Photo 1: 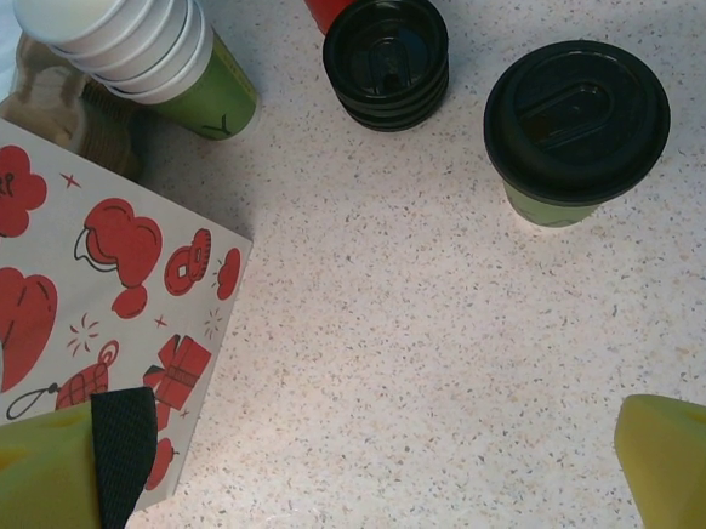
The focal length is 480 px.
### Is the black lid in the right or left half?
right

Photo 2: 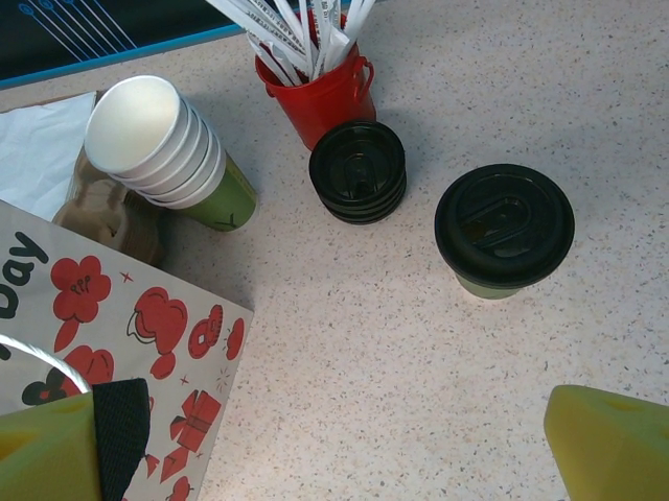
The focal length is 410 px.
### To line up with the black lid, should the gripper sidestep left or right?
right

